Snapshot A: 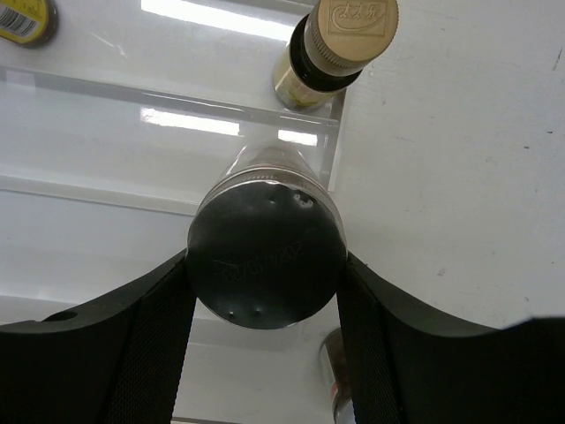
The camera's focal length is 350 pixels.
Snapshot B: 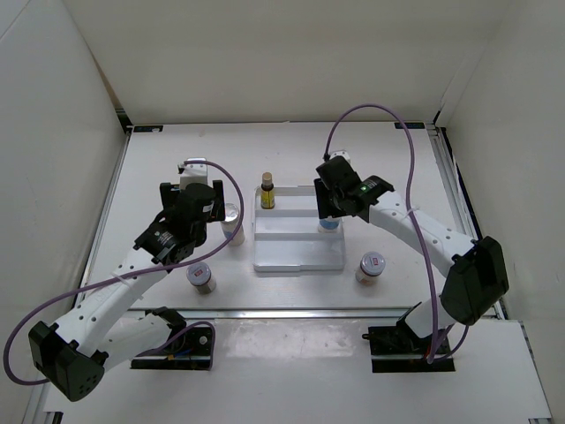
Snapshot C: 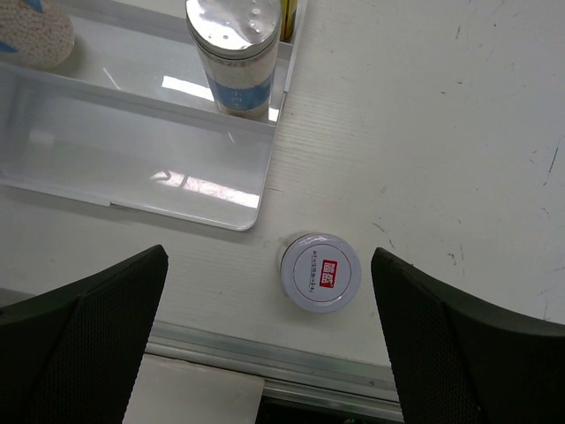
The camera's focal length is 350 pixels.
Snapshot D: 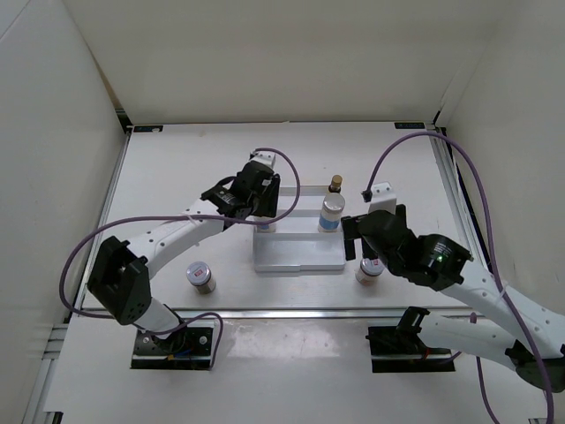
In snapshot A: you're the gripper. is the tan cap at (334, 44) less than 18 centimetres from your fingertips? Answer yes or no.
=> Yes.
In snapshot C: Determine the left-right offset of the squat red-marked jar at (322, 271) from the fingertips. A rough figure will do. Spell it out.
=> Four centimetres to the right.
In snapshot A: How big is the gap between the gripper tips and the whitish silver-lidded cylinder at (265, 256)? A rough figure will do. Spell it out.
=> Three centimetres.
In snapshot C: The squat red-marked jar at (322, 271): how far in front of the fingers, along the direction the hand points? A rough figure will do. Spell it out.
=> Five centimetres.
